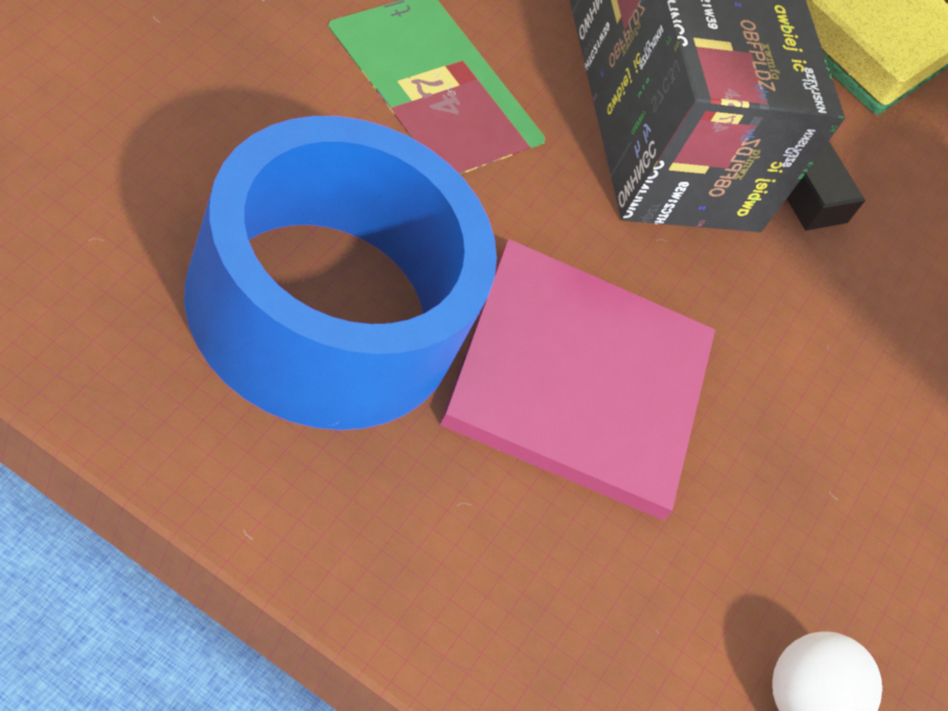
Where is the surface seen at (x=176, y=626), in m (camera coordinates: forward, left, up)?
(1.260, 0.222, -0.202)

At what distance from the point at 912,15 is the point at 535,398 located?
0.294 m

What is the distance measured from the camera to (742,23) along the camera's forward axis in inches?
25.43

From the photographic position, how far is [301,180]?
0.596 metres

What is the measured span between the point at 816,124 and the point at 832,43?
13.2cm

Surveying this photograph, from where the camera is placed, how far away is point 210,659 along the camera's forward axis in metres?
1.253

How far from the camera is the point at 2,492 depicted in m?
1.275

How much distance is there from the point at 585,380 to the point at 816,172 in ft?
0.512

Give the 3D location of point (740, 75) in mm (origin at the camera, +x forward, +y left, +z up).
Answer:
(629, -99, 104)

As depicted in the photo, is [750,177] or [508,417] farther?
[750,177]

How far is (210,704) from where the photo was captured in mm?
1235

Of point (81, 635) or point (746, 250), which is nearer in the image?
point (746, 250)

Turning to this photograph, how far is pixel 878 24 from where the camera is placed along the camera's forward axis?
2.468 feet

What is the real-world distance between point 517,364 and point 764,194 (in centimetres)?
13.6

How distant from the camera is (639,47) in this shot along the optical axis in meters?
0.663

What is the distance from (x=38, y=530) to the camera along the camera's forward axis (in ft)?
4.158

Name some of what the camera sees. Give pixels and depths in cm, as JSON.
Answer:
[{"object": "tile", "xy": [581, 380], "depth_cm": 61.2}]

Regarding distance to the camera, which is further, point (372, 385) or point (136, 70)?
point (136, 70)
